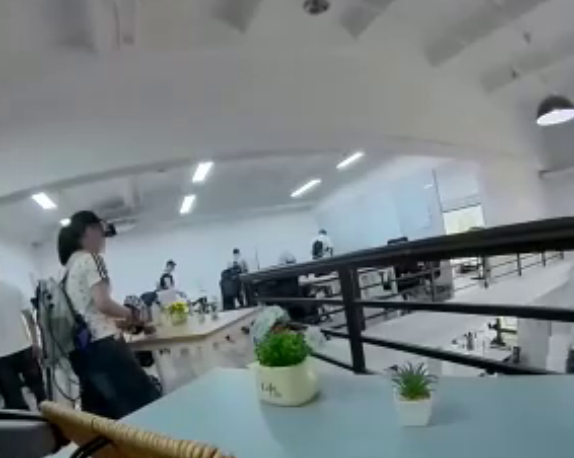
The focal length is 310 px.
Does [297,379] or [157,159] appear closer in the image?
[297,379]

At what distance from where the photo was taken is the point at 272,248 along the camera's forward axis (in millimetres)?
6077

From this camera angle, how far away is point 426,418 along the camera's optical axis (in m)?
0.36

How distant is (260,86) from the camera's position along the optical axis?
10.531ft

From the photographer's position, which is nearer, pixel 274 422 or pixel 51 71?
pixel 274 422

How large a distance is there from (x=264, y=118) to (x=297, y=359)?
9.722ft

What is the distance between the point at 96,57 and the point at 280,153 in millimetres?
2002

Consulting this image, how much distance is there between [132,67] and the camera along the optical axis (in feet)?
8.75

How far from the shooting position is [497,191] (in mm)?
4959

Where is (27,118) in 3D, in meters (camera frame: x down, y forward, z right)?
(-1.131, 2.174, -2.177)

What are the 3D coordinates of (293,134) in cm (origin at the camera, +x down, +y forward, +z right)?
(-97.4, 325.8, 7.3)

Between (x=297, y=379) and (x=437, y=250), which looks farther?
(x=437, y=250)

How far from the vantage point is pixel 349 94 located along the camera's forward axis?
370.1 cm

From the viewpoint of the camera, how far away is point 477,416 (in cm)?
35.8

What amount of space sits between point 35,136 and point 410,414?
3131 millimetres

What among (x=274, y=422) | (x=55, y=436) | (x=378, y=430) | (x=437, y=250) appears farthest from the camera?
(x=437, y=250)

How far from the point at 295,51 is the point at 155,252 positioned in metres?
3.92

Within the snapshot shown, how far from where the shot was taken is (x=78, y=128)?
2.35m

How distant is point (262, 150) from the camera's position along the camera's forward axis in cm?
306.3

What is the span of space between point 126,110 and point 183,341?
7.151ft

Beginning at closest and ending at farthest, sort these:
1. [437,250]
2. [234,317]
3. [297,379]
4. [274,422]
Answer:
[274,422] < [297,379] < [437,250] < [234,317]

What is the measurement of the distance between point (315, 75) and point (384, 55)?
4.085ft

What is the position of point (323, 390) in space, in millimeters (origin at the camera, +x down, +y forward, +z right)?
(311, 548, 81)
